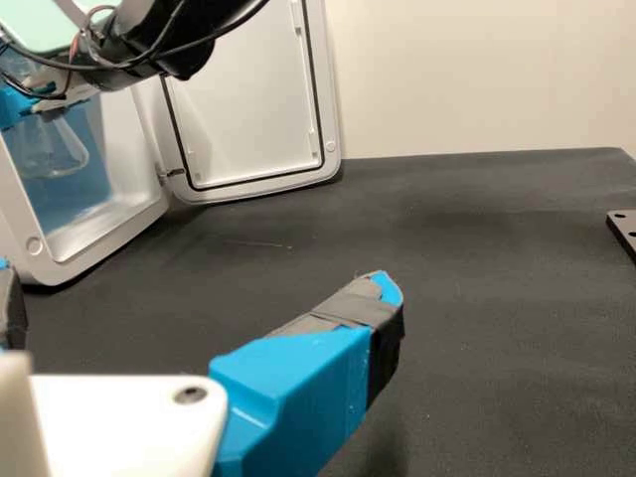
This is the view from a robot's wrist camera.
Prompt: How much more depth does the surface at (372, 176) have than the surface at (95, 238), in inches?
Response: Roughly 6.8 inches

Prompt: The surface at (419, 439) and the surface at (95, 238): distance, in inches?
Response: Roughly 17.5 inches

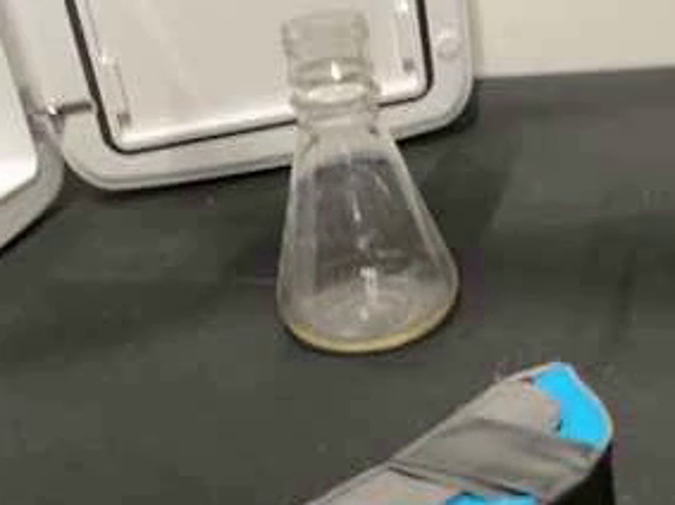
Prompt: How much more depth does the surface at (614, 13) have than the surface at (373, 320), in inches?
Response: Roughly 12.7 inches

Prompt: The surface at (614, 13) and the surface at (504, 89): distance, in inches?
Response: Roughly 3.7 inches

